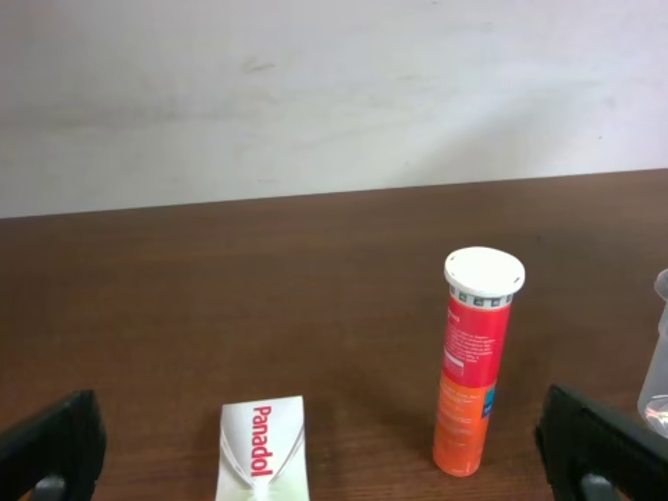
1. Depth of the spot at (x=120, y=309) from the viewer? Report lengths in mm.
Maybe 415 millimetres.
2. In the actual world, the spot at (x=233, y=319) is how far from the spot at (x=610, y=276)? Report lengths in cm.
It's about 35.1 centimetres.
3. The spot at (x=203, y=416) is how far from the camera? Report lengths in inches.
The depth is 12.0 inches.
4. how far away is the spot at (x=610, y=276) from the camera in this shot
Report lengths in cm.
The camera is 42.6 centimetres from the spot at (x=610, y=276).
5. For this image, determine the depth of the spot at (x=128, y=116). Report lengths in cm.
Depth: 55.6 centimetres.
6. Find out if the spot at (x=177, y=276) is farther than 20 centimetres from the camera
yes
